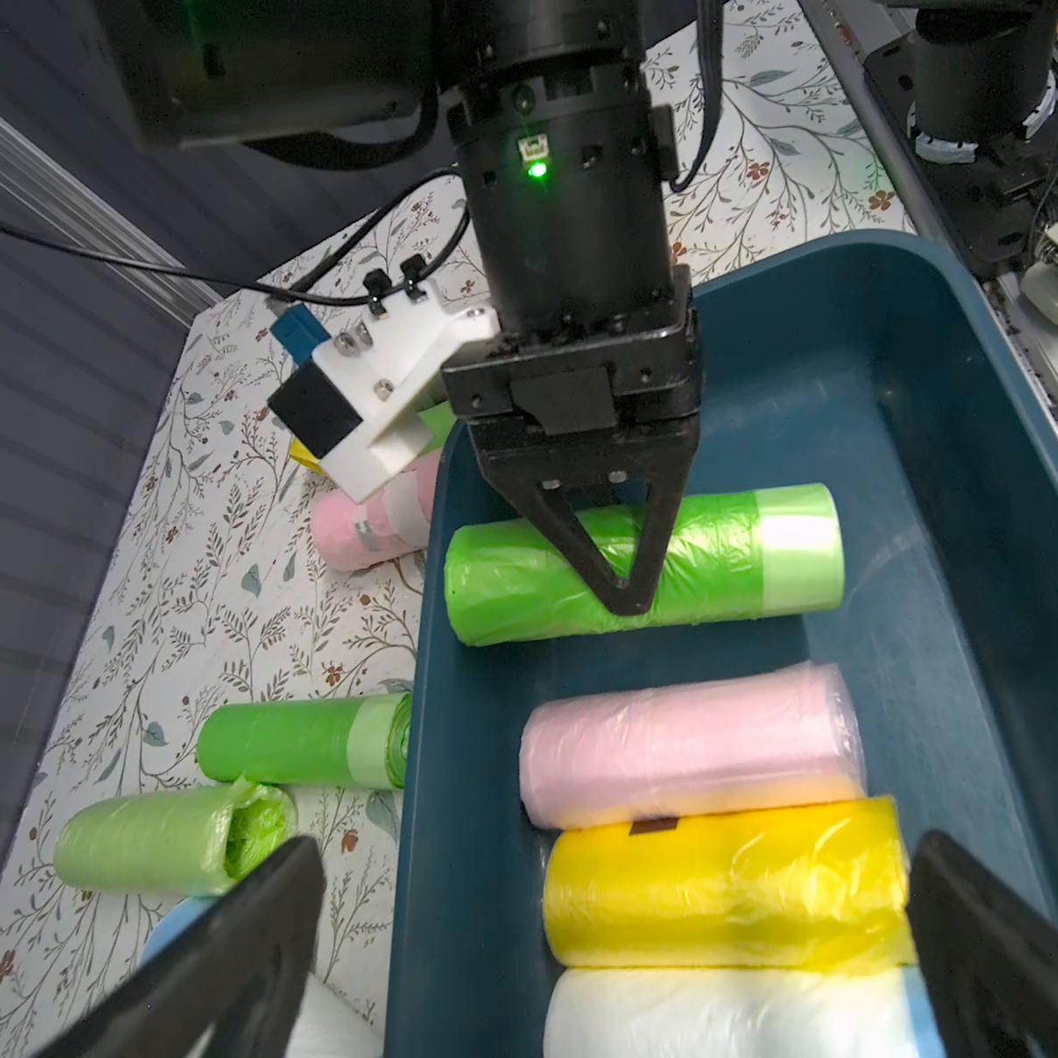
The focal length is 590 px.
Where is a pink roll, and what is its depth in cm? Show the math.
Pixel: (731, 743)
Edge pixels: (520, 767), (857, 727)
Size in pixels = √((857 - 520)² + (767 - 727)²) = 339 px
Real size ≈ 12.8 cm
Distance from the camera = focal length · real size / size in pixels = 590 · 12.8 / 339 = 22.3 cm
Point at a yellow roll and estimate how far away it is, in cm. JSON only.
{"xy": [778, 887], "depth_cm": 18.7}
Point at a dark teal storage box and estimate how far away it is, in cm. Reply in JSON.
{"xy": [1037, 743], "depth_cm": 20.7}
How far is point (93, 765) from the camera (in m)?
0.44
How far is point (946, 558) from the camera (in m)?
0.25
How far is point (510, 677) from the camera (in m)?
0.30
